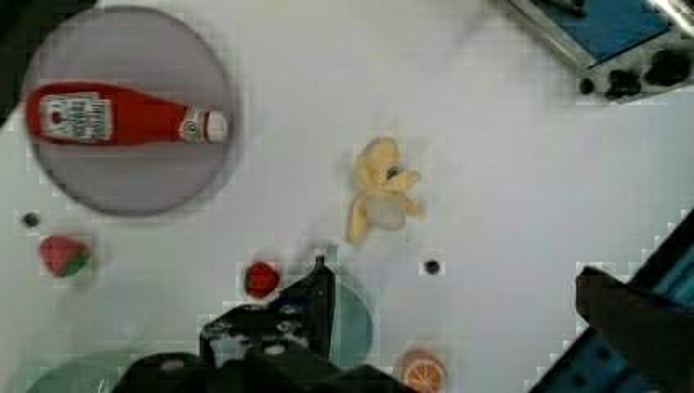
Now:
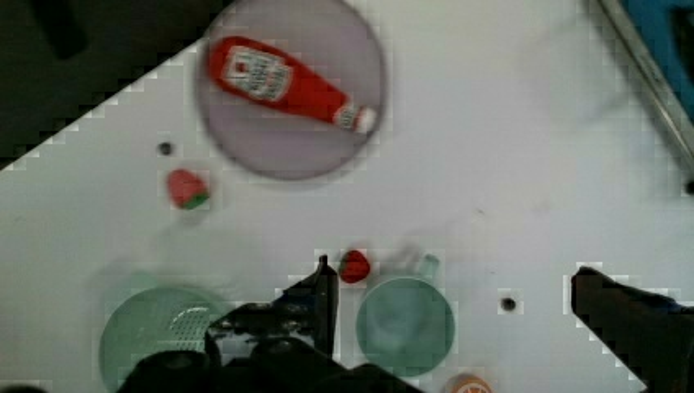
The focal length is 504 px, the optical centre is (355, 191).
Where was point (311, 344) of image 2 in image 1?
on the gripper
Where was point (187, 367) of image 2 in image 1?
on the gripper
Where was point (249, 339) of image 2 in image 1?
on the gripper
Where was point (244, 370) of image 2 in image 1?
on the gripper
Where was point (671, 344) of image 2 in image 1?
on the gripper
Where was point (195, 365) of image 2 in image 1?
on the gripper
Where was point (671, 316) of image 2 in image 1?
on the gripper
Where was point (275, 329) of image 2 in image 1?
on the gripper
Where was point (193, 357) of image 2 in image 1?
on the gripper
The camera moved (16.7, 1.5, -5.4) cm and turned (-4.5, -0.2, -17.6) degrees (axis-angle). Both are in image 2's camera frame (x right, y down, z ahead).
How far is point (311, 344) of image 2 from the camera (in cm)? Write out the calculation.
Same point in image 1: it moves with the camera, so can't triangulate
Depth ~ 10.9 cm
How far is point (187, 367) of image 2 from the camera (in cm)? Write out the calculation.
Same point in image 1: it moves with the camera, so can't triangulate
Depth ~ 9.3 cm
